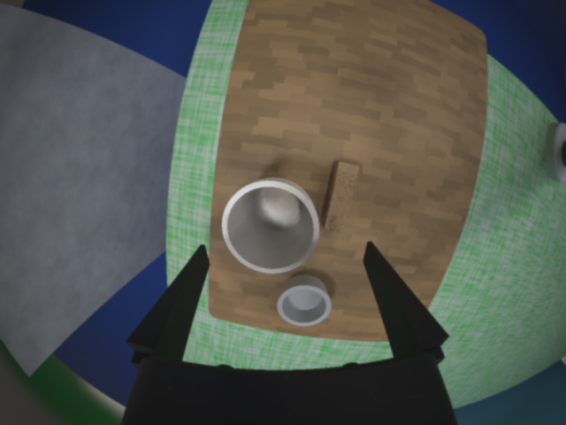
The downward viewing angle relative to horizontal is 74°.
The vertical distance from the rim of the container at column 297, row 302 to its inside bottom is 1.8 cm.
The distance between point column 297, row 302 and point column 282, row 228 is 8.4 cm.
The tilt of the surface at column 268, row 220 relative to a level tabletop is 0°.
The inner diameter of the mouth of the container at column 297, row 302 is 4.3 cm.
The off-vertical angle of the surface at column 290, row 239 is 11°.
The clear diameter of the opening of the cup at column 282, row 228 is 5.7 cm.
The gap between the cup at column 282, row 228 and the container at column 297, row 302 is 4.0 cm.
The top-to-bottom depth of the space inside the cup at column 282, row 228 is 5.6 cm.
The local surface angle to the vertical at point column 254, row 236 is 9°.
